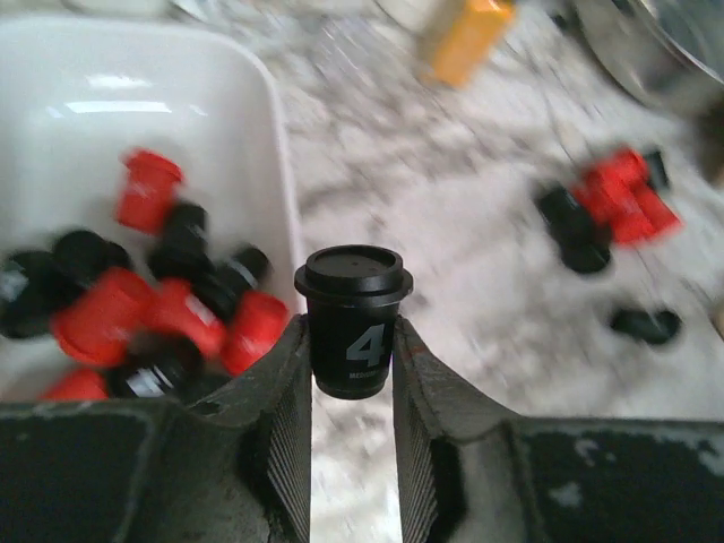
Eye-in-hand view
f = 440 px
Q1. What distance is pixel 203,376 from the camera at? I need it in meters. Number only.
A1. 0.227

Q2. What depth would a depth sensor at the camera report for pixel 359,162? I need it in meters. Number only.
A2. 0.339

Q3. Estimate the distance from the camera to pixel 212,34. I need it in meters. Number only.
A3. 0.257

Q4. Depth reading at pixel 484,421? I need it in meters. Number only.
A4. 0.067

Q5. which one is more distant pixel 325,167 or pixel 610,273
A5. pixel 610,273

Q6. Need depth of pixel 679,286 from the camera. I need it in meters. Number only.
A6. 0.403

Q7. Judging from the image, how far is pixel 359,162 from pixel 679,286? I need it in meters. Number only.
A7. 0.316

